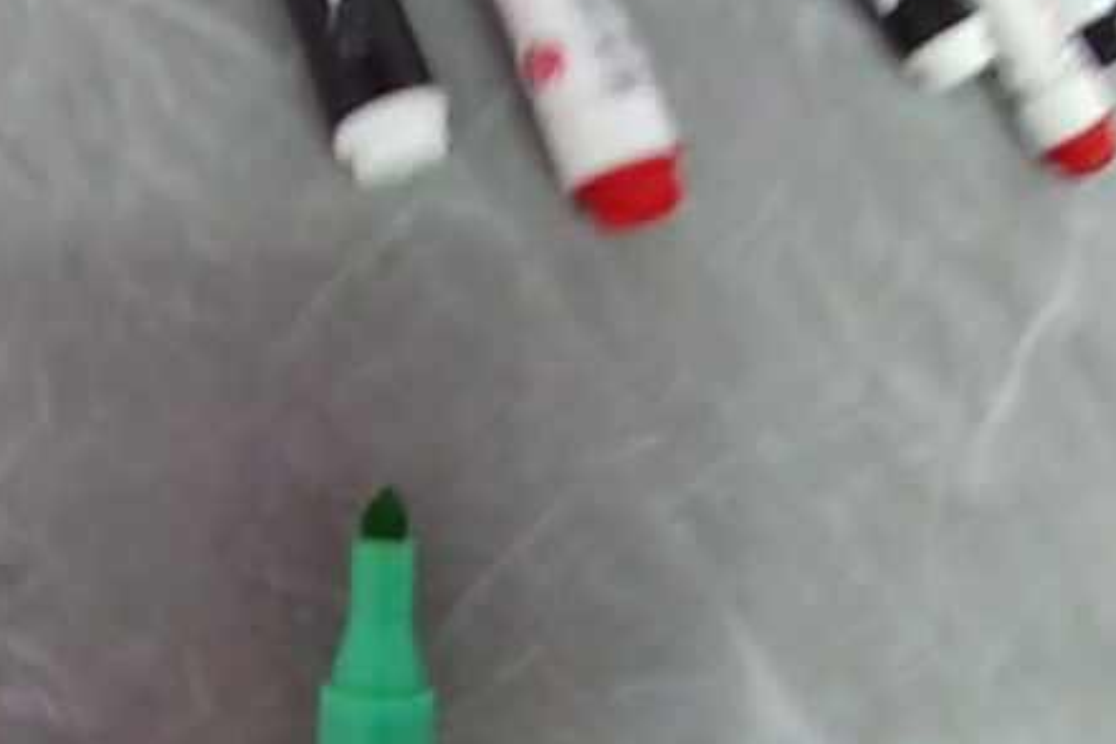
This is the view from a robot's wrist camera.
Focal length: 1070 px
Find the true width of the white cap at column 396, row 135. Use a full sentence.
To fit around the white cap at column 396, row 135, the fingers should spread 0.6in.
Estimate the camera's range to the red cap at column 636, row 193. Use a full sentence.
The estimated depth of the red cap at column 636, row 193 from the camera is 5.3in.
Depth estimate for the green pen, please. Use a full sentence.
From the viewpoint of this photo, the green pen is 5.1in away.
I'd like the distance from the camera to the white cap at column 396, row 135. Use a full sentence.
The white cap at column 396, row 135 sits 5.1in from the camera.
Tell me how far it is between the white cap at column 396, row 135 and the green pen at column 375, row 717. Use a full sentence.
The distance of the white cap at column 396, row 135 from the green pen at column 375, row 717 is about 2.9in.
